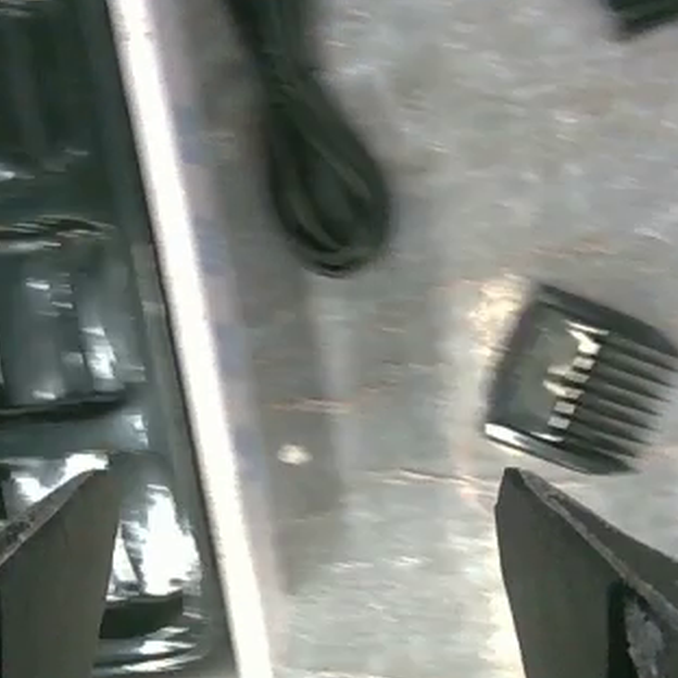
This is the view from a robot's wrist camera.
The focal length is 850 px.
if the fingers only open to 0.1 m, is the small black blocky comb attachment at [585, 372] too wide for them? Write 1 for yes and 0 for no.
=> 0
which way must the small black blocky comb attachment travel sideways to end up centred in the photo?
=> left
